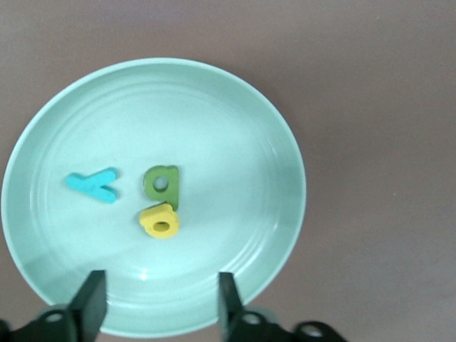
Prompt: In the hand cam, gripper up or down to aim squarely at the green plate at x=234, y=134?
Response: up

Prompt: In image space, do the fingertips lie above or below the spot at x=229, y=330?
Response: above

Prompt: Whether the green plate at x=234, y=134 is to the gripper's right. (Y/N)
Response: Y

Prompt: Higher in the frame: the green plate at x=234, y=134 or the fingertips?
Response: the green plate at x=234, y=134

